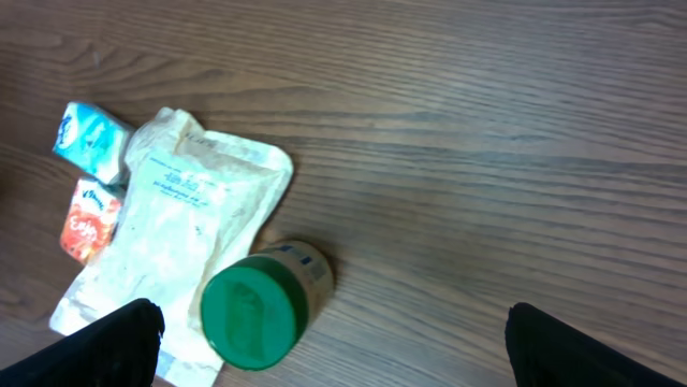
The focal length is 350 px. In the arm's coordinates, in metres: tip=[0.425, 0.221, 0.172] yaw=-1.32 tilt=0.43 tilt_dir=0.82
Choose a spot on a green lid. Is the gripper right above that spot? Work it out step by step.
Green lid: pixel (253, 304)
Where the gripper would land: (397, 223)
Error right in the image ≈ -0.076 m
Error up in the image ≈ -0.040 m
Image right, in the arm's axes = (cos(yaw), sin(yaw)) = (cos(-1.32), sin(-1.32)) = (0.248, -0.969)
Image up, in the arm's axes = (-sin(yaw), cos(yaw)) = (0.969, 0.248)
Move = error right × image right + error up × image up = -0.076 × (0.248, -0.969) + (-0.040) × (0.969, 0.248) = (-0.058, 0.064) m
Goal = tip + move = (0.425, 0.221) + (-0.058, 0.064) = (0.367, 0.285) m
Length of the move = √((-0.058)² + 0.064²) = 0.086 m
Lined up (within 0.02 m)? 0.086 ≥ 0.02, so no
